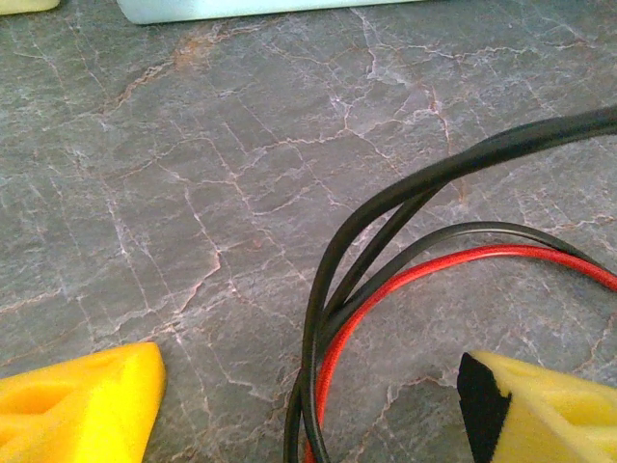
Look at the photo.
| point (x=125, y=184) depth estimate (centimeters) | 11.0 |
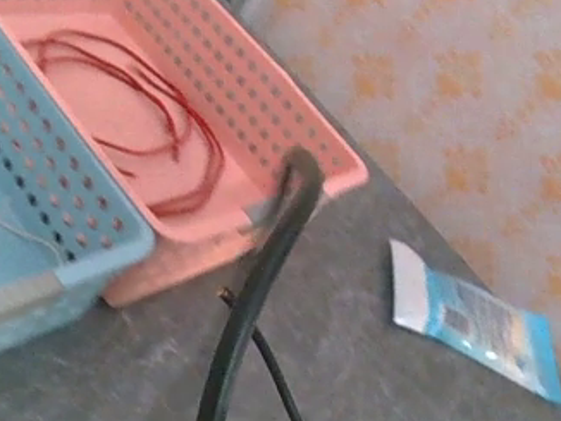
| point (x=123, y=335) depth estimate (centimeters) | 38.8 |
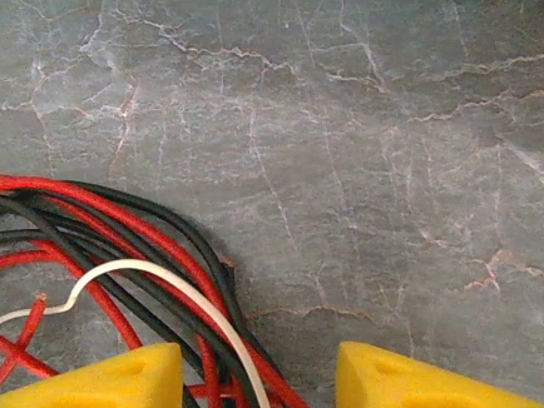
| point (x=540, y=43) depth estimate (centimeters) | 12.5 |
